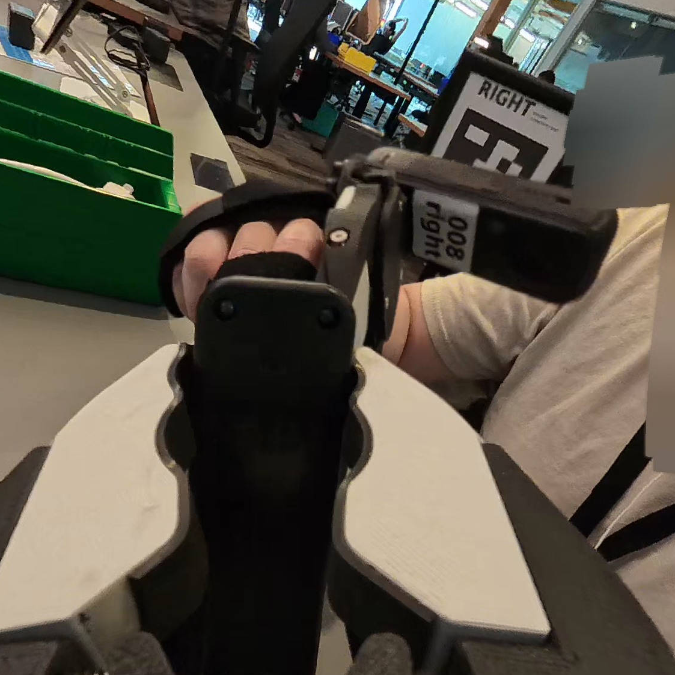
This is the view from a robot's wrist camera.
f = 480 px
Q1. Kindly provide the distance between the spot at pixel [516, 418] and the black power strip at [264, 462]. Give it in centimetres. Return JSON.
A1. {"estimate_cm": 36.8}

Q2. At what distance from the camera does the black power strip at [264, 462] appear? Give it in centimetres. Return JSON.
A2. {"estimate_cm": 11.6}

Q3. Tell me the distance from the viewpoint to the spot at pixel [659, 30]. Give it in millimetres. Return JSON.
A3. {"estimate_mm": 5724}

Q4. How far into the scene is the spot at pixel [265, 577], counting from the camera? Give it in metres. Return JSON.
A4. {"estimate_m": 0.118}

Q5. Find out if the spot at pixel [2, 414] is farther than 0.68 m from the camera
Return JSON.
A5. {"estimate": false}

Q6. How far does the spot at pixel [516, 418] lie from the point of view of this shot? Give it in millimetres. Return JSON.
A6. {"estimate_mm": 440}

